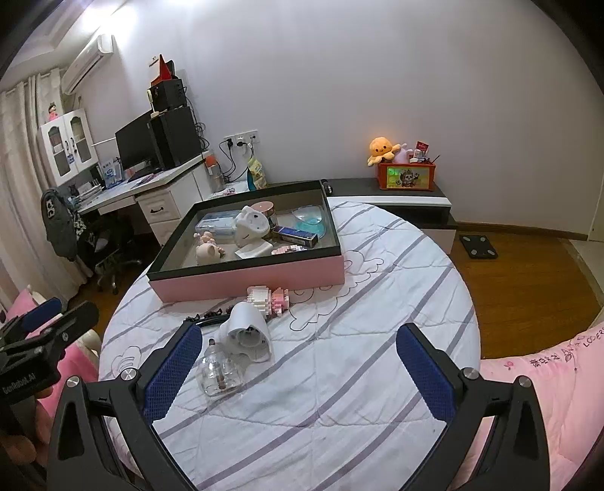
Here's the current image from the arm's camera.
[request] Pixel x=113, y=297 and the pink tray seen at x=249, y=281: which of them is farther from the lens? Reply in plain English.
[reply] Pixel x=113, y=297 is the more distant one.
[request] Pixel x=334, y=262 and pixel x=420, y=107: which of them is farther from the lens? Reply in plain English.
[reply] Pixel x=420, y=107 is the more distant one.
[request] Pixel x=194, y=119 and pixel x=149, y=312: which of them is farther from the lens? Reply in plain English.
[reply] Pixel x=194, y=119 is the more distant one.
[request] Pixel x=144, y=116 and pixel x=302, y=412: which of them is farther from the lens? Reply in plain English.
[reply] Pixel x=144, y=116 is the more distant one.
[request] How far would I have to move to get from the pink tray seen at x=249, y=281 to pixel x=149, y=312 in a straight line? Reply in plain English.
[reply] Just about 7.0 inches.
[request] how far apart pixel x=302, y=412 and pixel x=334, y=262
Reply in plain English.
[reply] 6.8 inches
